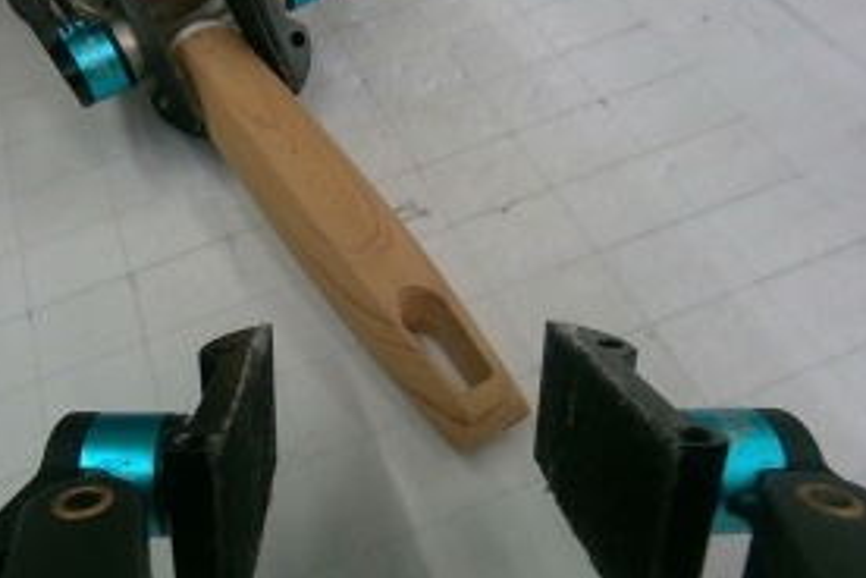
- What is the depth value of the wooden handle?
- 12.8 cm
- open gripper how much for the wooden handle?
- 2.0 cm
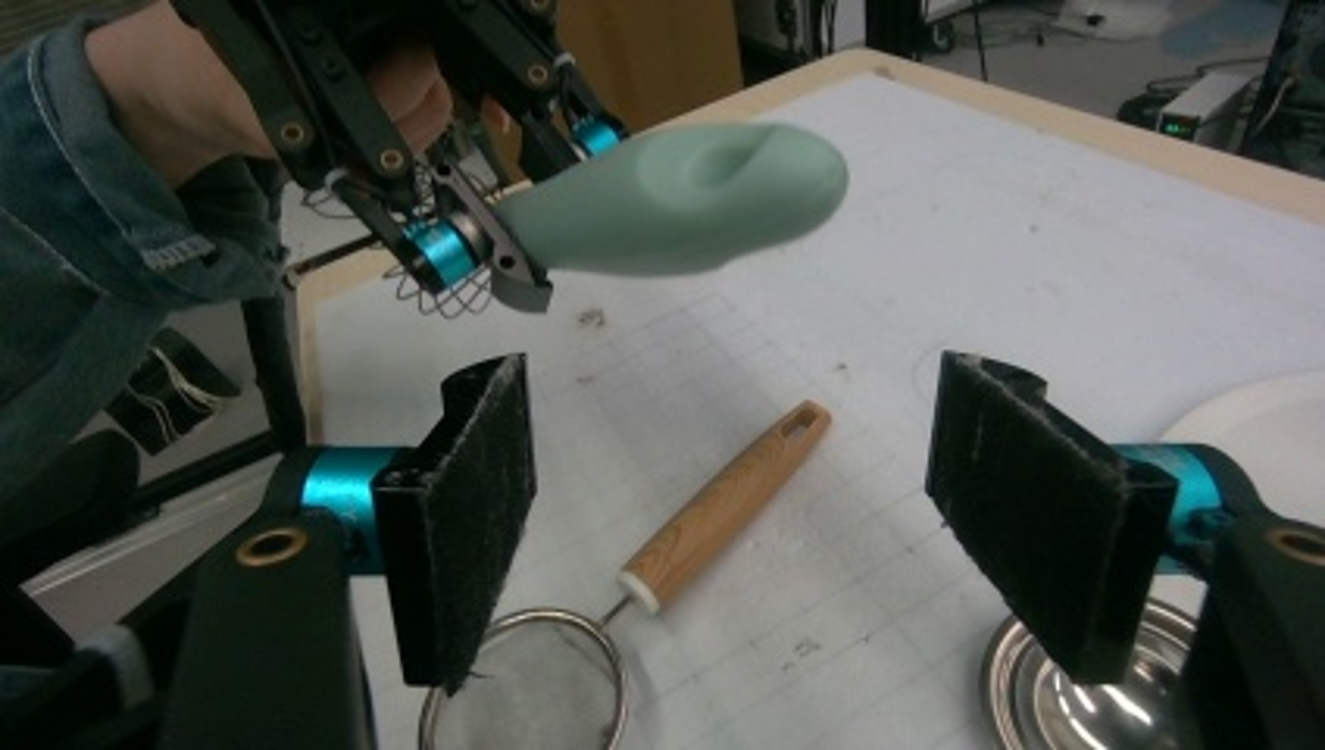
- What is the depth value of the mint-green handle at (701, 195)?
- 9.8 cm
